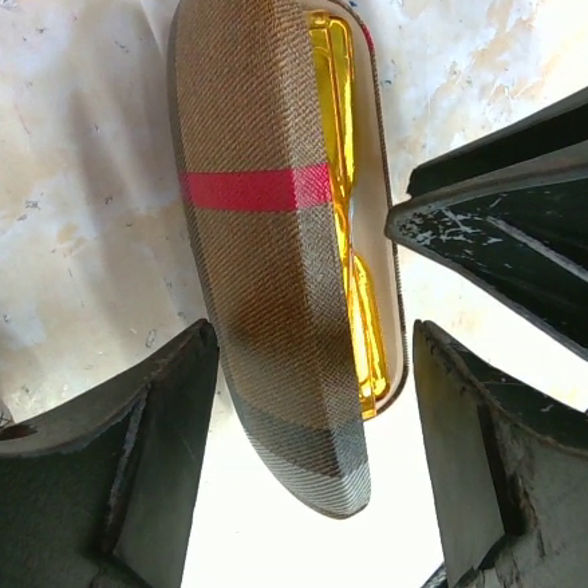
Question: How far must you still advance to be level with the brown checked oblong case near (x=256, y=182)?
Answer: Roughly 1.1 cm

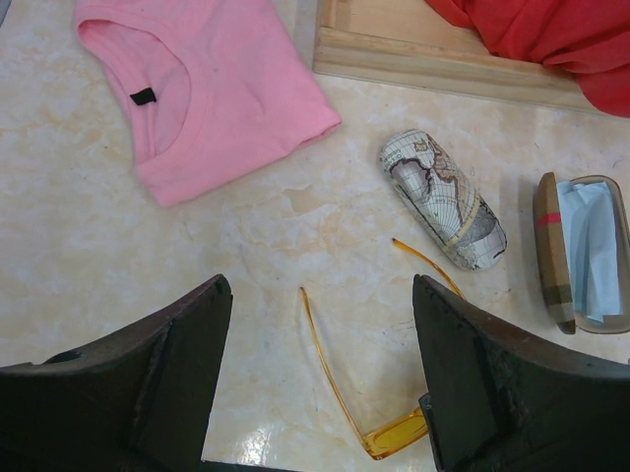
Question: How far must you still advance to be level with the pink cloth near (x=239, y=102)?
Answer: Roughly 25.4 cm

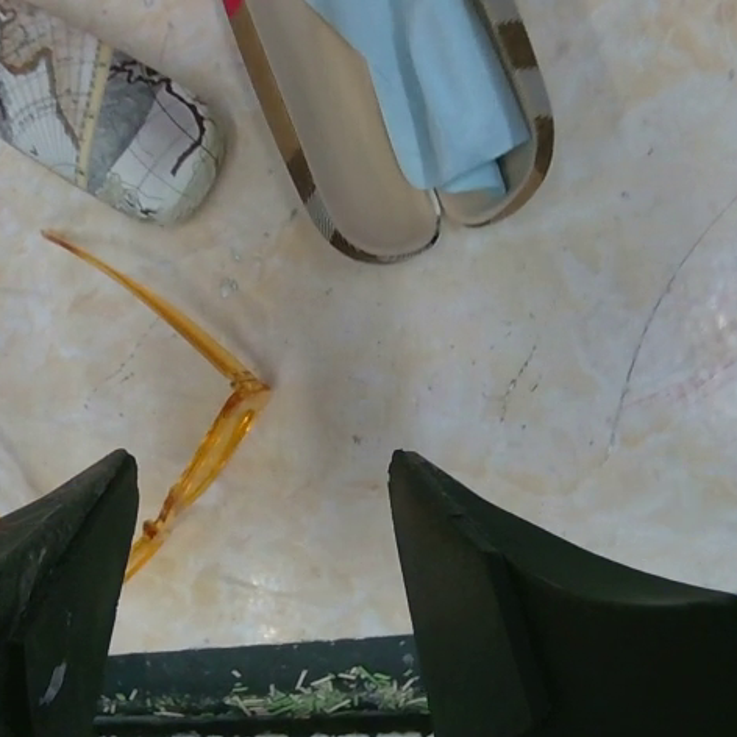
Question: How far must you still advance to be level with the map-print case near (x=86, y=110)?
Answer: Roughly 17.4 cm

